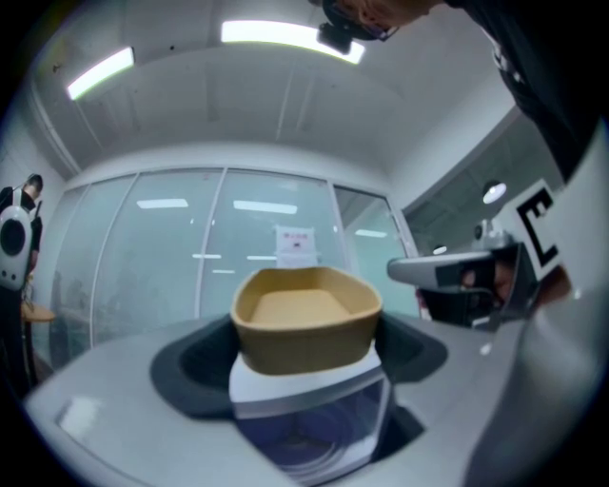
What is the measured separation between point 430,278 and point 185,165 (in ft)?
6.162

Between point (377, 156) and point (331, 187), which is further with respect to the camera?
point (377, 156)

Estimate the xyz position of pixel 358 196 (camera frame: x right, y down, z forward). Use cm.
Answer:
(66.8, -60.0, 171.1)

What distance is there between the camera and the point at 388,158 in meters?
1.912

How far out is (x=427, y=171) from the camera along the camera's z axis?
1310 mm

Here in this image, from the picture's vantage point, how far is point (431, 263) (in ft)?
0.349

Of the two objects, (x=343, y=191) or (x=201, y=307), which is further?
(x=343, y=191)

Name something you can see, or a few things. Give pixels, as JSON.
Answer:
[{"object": "container", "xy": [306, 319]}]

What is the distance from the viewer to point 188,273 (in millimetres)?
804

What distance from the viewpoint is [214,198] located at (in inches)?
42.25

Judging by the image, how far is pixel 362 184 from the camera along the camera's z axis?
5.623ft

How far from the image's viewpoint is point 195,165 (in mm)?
1137

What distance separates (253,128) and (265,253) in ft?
6.159

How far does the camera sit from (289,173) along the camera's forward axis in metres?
1.393

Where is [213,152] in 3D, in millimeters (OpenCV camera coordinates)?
(-1037, -1027, 1290)

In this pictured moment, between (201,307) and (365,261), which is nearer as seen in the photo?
(201,307)

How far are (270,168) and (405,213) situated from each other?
189.0cm

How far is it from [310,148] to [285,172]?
727 millimetres
